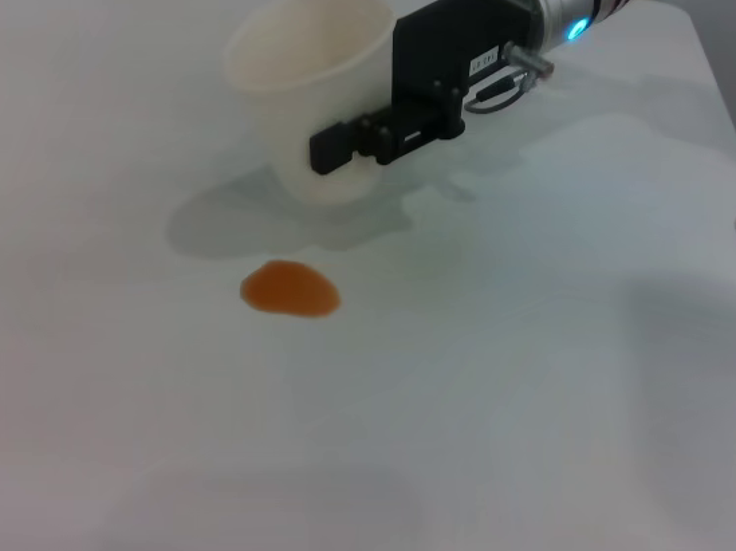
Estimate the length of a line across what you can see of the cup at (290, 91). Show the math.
True size ≈ 6.8 cm
Edge pixels: (235, 89), (390, 97)
Apparent size = √((390 - 235)² + (97 - 89)²) = 155 px
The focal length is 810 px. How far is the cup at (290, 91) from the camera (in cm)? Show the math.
Distance = focal length × true size / apparent size = 810 × 6.8 / 155 = 35.5 cm
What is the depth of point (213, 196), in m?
0.429
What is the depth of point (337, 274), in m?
0.389
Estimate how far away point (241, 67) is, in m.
0.360
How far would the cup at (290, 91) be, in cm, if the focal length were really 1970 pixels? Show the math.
Distance = focal length × true size / apparent size = 1970 × 6.8 / 155 = 86.4 cm
